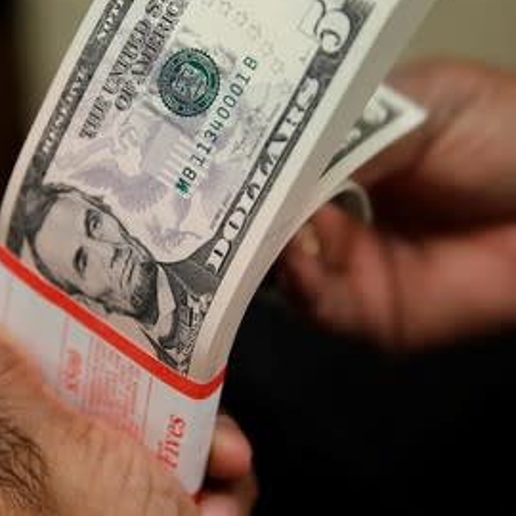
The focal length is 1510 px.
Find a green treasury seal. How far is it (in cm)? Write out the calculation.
Position in the image: (190, 83)
Endpoints: (180, 115), (197, 50)
Size in the image = sqrt((197 - 180)**2 + (115 - 50)**2) = 67 px
True size ~ 1.6 cm
Depth = focal length * true size / size in the image = 1510 * 1.6 / 67 = 36.1 cm
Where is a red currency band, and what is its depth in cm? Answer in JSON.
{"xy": [107, 329], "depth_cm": 37.9}
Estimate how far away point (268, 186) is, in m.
0.353
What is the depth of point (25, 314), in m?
0.397
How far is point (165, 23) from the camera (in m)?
0.364
